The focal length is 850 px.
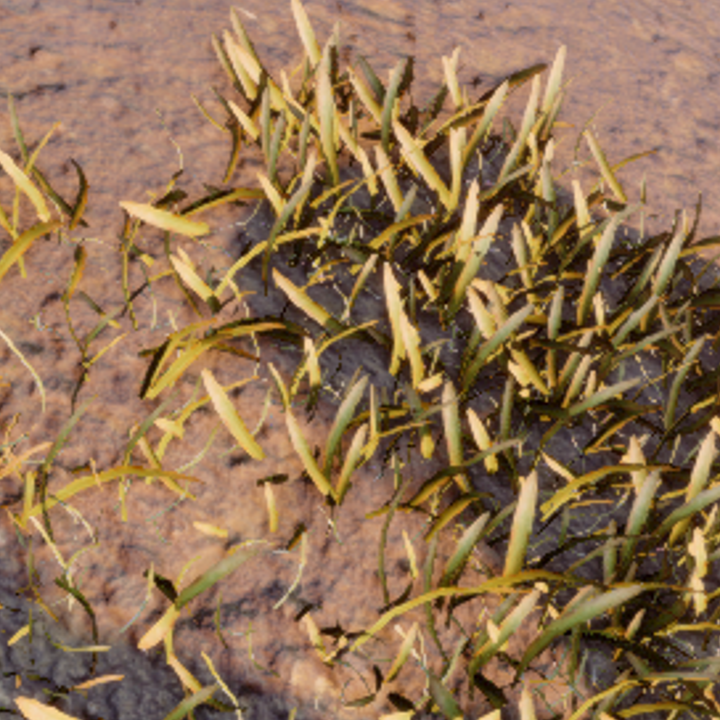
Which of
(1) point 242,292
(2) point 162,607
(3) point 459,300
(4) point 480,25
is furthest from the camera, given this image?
(4) point 480,25

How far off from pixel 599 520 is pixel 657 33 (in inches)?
292

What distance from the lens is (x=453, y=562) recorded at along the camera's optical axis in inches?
151

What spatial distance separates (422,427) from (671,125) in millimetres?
5728

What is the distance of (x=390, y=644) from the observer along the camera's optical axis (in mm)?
3833

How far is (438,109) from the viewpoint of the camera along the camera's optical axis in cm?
695

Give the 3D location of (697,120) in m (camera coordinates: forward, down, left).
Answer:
(8.95, -2.34, -3.42)

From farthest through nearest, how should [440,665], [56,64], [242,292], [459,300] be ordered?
[56,64]
[459,300]
[242,292]
[440,665]

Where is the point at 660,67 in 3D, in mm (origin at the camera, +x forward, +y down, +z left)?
(9522, -3024, -3215)

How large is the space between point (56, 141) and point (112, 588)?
304 cm

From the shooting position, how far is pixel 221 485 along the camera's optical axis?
4110 mm

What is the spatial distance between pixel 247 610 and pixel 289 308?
1.99 meters

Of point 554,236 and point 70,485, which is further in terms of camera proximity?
point 554,236

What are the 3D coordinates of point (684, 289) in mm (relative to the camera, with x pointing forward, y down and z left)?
(6766, -498, -2555)

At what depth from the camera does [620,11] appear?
401 inches

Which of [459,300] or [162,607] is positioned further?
[459,300]

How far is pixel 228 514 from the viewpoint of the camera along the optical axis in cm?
401

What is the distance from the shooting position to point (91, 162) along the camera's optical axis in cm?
537

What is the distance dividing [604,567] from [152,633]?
2.38m

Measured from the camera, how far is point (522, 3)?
9.32m

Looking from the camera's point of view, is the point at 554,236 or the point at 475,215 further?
the point at 554,236

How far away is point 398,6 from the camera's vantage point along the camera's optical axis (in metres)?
8.22

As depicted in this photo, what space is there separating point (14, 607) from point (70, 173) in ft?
9.25
